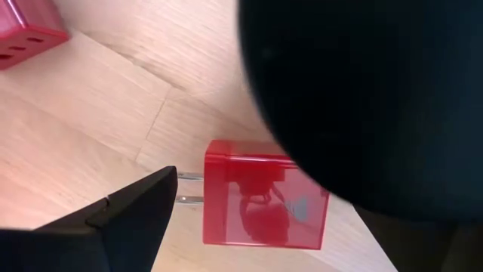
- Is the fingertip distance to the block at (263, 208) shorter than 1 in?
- Yep
